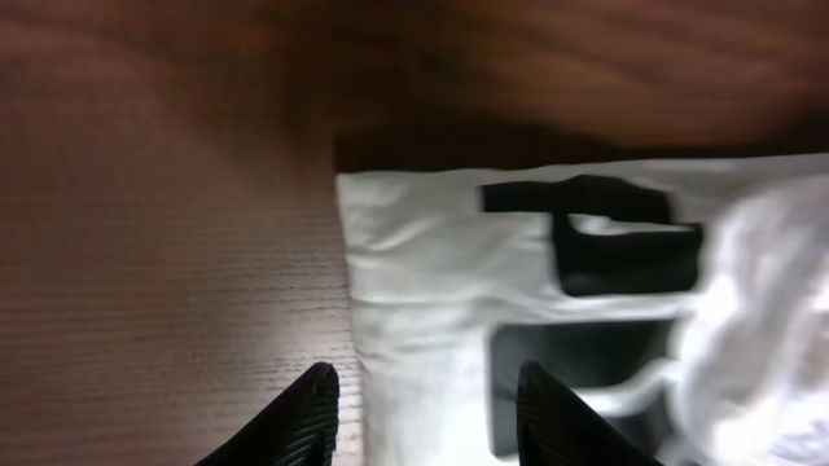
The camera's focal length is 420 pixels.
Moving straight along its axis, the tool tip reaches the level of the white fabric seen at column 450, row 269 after 5.8 cm.
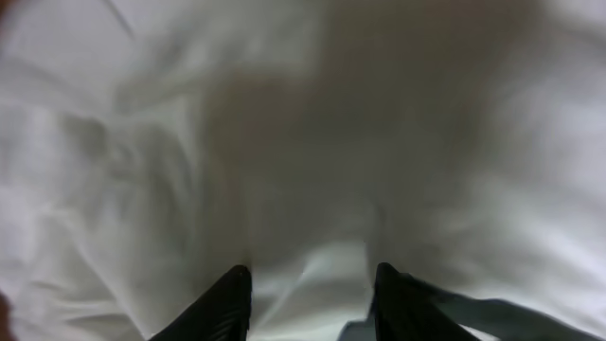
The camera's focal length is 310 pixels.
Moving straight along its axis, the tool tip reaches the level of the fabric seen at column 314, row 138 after 1.7 cm.
